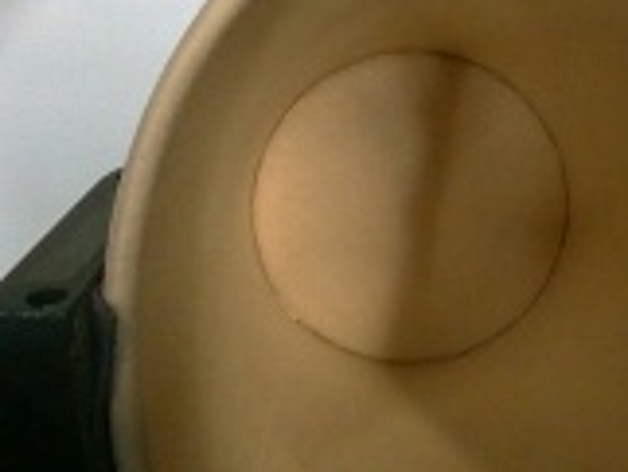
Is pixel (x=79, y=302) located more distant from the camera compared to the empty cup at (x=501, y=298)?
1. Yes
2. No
2
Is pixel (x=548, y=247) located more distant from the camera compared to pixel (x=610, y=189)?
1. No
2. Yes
2
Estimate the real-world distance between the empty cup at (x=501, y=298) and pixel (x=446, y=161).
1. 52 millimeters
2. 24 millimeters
2
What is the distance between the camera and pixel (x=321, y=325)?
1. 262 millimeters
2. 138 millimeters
2
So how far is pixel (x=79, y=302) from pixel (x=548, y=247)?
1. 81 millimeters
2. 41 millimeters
1
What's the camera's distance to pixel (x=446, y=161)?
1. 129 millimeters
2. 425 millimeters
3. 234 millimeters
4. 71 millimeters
1
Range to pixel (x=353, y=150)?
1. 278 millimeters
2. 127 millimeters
2
